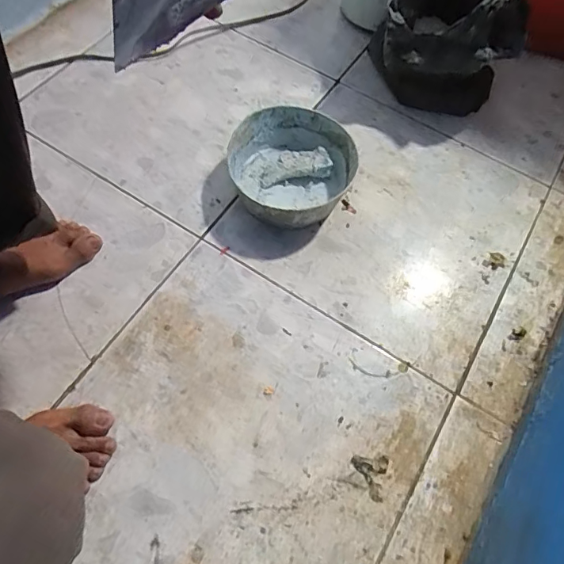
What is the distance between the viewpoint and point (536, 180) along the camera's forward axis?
0.733 metres

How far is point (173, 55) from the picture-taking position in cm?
83.0

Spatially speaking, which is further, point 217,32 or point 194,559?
point 217,32

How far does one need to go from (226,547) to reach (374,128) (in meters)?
0.655

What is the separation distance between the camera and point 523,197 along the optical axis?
719mm

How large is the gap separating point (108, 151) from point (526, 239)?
2.167 ft

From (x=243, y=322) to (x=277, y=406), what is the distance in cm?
11.9

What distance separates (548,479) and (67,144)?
785mm

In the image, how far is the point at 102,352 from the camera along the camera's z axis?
570 millimetres

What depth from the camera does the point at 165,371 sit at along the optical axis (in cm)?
56.6

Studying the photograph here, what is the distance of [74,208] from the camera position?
0.663 metres

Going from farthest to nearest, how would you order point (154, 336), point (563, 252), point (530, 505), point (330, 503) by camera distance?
point (563, 252), point (154, 336), point (330, 503), point (530, 505)

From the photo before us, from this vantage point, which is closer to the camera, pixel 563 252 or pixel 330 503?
pixel 330 503

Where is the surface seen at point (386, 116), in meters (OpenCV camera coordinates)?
(0.181, -0.289, 0.788)

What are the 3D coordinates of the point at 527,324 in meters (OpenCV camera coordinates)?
(0.340, 0.059, 0.626)

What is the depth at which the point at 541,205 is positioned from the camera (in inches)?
28.13

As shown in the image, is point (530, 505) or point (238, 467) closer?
point (530, 505)

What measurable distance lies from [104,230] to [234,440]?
0.347 metres

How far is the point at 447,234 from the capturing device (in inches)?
27.10

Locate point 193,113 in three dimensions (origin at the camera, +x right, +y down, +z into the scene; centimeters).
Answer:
(-15.0, -28.7, 77.0)

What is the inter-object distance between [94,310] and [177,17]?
41.0 cm

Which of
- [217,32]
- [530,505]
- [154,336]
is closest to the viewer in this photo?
[530,505]

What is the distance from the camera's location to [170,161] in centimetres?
72.0
